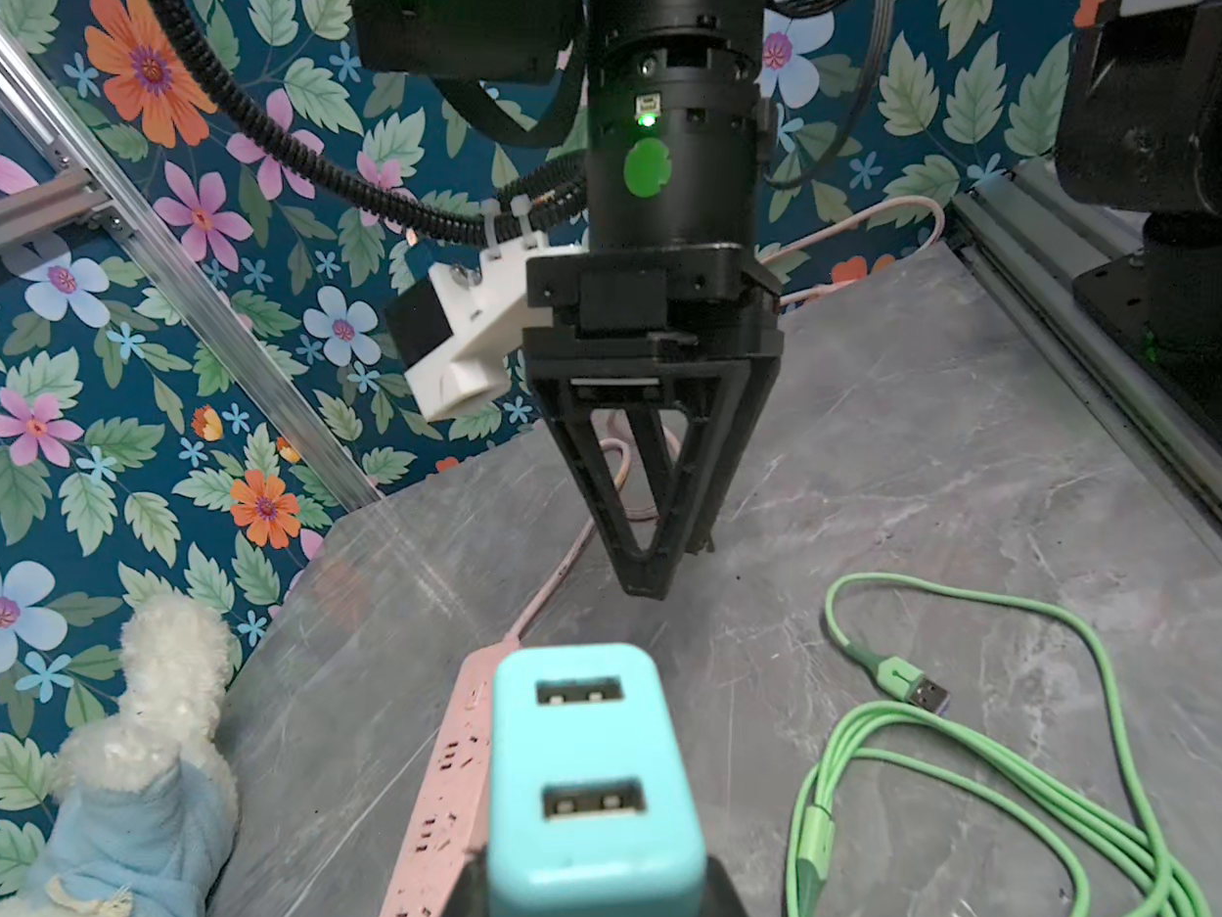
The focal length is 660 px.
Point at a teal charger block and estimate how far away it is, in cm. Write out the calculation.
Position in the image: (594, 831)
Opposite edges: (487, 873), (705, 863)
Size in the image = √((705 − 487)² + (873 − 863)²) = 218 px
Actual size ≈ 2.7 cm
Distance = focal length × actual size / size in the image = 660 × 2.7 / 218 = 8.2 cm
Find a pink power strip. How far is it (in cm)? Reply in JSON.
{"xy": [451, 802], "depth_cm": 34.0}
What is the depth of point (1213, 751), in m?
0.220
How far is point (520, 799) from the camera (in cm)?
9.0
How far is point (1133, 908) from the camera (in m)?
0.200
